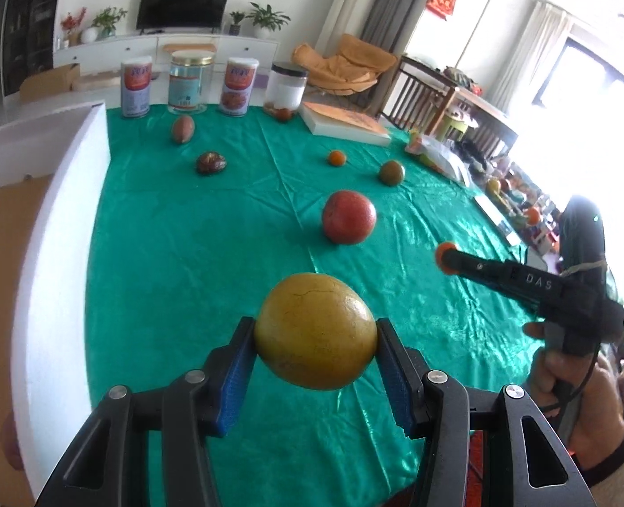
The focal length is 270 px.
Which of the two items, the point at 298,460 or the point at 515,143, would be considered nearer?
the point at 298,460

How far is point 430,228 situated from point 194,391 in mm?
456

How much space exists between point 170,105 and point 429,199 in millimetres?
570

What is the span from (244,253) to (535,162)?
338.4cm

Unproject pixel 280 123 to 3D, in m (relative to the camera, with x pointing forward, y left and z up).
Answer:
(0.539, 0.068, 0.280)

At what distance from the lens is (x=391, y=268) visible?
0.352 m

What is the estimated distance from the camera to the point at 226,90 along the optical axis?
1.508ft

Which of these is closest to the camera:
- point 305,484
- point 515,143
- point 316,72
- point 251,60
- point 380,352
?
point 380,352

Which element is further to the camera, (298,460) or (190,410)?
(298,460)

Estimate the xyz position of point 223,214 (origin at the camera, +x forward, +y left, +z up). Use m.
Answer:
(0.325, 0.109, 0.048)

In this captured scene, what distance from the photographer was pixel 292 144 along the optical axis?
19.23 inches

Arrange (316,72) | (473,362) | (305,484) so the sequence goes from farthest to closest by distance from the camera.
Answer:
1. (316,72)
2. (473,362)
3. (305,484)

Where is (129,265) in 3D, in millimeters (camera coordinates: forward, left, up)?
(239, 190, -13)

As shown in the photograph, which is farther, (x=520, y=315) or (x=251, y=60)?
(x=251, y=60)

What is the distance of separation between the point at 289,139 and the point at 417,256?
32.2cm

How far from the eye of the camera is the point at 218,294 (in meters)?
0.256

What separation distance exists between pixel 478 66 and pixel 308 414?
3.610 meters

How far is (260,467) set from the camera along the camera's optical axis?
0.166 metres

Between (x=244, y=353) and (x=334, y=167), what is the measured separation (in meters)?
0.434

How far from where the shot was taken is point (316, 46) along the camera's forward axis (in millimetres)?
2247

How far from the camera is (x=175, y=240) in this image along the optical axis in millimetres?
278

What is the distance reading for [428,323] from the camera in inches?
12.25

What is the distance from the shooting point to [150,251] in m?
0.259
